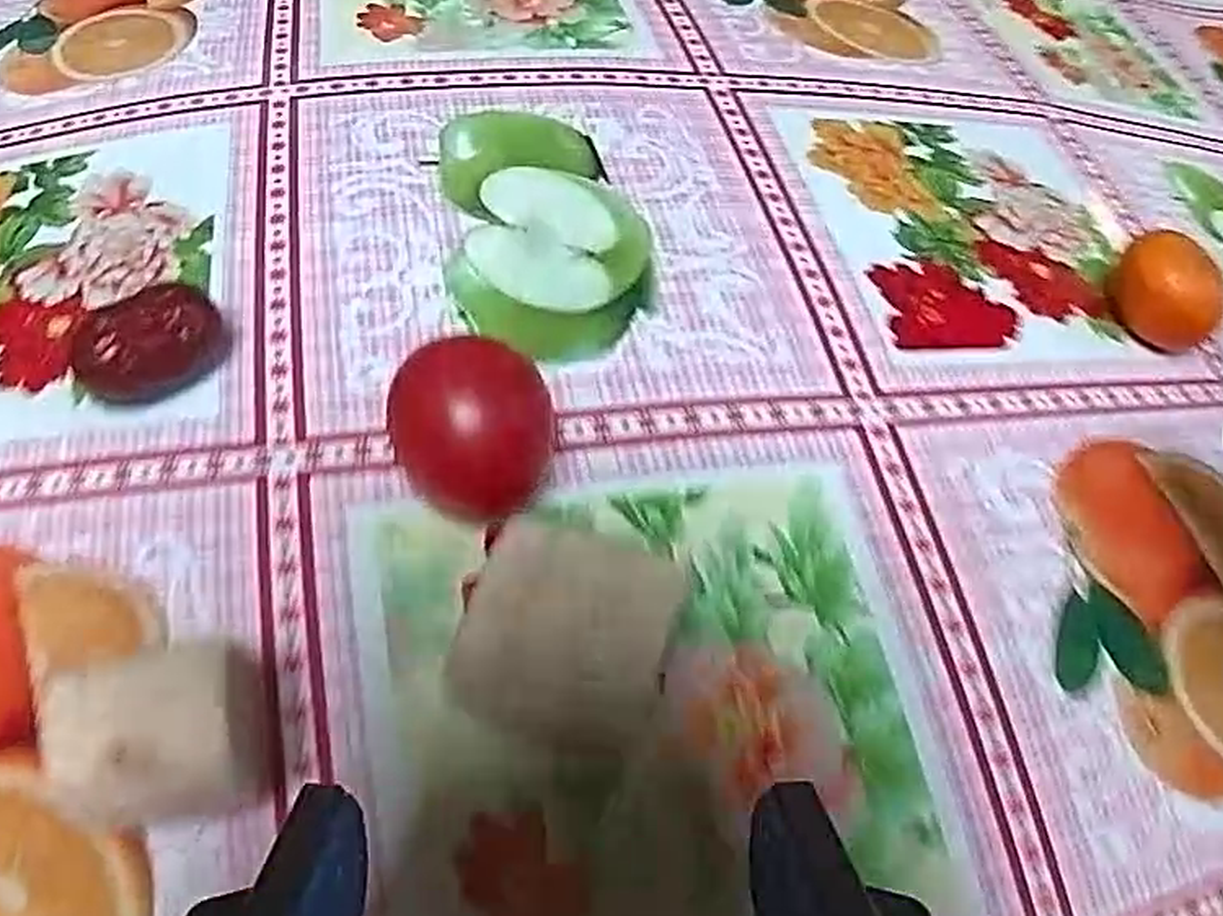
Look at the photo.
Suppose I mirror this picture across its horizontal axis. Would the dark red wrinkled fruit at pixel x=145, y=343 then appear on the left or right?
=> Left.
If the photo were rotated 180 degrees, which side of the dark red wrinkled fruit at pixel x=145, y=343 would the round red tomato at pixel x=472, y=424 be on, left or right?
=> Left.
